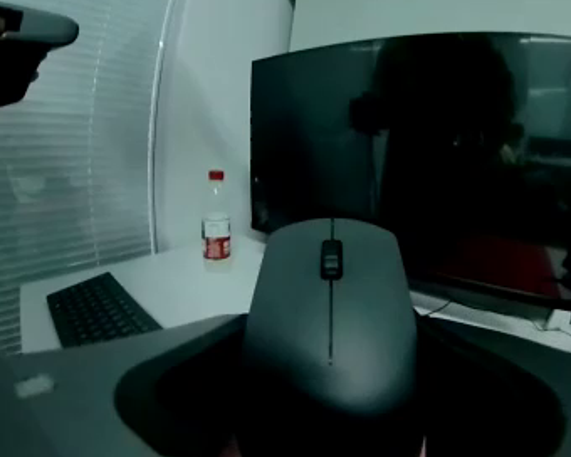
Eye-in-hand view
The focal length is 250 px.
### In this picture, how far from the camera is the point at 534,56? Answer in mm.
about 165 millimeters

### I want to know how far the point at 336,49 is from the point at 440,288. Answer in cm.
about 47.9 centimeters

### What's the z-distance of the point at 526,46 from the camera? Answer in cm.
about 16.8 centimeters

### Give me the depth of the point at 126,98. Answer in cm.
about 54.9 centimeters

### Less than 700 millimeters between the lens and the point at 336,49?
yes

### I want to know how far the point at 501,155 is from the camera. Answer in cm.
about 23.0 centimeters

